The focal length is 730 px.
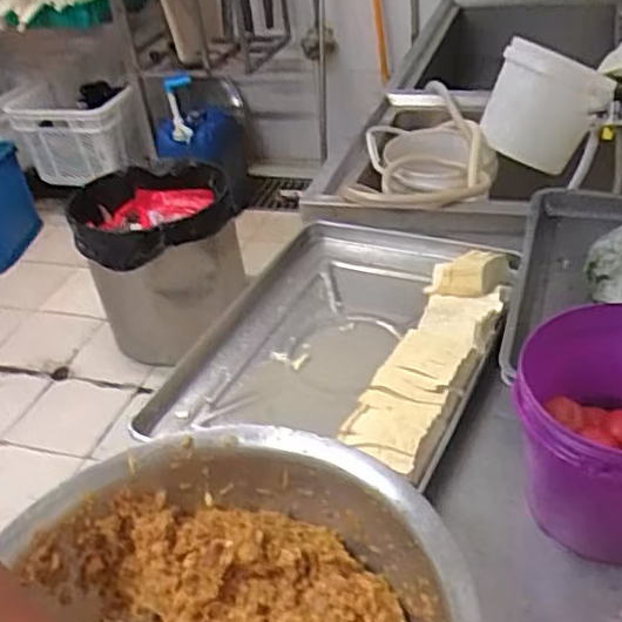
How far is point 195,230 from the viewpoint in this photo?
6.397 feet

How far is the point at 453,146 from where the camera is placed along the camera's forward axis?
1554 mm

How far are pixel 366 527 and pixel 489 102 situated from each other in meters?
1.060

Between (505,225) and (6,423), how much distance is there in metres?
1.579

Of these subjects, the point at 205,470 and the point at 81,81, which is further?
the point at 81,81

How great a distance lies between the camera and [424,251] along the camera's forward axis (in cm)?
125.5

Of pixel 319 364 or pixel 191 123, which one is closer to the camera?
pixel 319 364

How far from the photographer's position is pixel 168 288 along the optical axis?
6.943 feet

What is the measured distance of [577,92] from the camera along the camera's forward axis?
1414 millimetres

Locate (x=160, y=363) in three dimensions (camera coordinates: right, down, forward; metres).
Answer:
(-0.450, 0.157, 2.195)

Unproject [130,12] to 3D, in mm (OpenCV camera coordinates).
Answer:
(-570, -945, 2401)

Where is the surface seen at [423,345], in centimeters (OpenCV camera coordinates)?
(16.0, 5.0, 103.6)

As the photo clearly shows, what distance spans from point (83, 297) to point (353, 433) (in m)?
1.700

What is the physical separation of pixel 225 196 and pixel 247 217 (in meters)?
0.615

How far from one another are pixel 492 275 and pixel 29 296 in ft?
6.006

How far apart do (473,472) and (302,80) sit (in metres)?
2.065

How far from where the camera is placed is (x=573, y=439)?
2.218ft

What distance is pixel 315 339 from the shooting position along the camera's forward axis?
1127mm

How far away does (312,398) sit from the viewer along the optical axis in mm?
1015

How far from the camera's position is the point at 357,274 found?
1.269m

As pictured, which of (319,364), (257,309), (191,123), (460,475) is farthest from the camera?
(191,123)

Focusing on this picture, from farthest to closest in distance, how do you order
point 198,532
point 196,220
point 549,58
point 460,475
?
1. point 196,220
2. point 549,58
3. point 460,475
4. point 198,532
